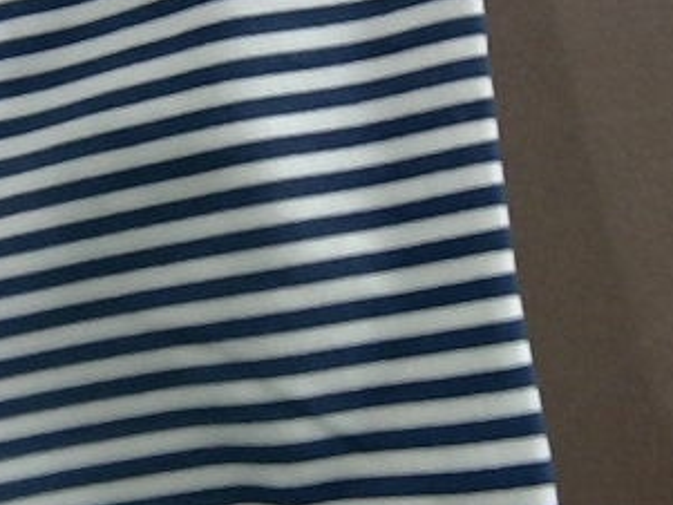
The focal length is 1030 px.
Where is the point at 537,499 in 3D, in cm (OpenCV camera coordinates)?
(2.8, 3.4, 14.7)

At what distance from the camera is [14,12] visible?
0.563ft

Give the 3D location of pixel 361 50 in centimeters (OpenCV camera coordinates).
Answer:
(0.4, -3.1, 15.9)

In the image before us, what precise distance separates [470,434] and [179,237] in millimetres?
54

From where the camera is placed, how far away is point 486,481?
14.9 centimetres

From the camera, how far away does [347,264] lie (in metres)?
0.16

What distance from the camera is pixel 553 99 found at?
15.9cm

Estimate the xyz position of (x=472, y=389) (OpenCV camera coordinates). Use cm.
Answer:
(2.0, 2.0, 15.2)

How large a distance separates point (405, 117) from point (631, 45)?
0.04 metres

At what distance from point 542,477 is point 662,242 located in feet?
0.13

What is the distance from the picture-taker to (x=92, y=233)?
0.562ft

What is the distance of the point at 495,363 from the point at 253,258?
0.130 feet

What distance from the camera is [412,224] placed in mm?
157

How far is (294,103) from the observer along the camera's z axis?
159 millimetres

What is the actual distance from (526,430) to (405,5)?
6.6 centimetres

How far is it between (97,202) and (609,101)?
0.08 meters

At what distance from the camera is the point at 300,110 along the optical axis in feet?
0.52

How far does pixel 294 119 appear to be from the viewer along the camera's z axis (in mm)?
159
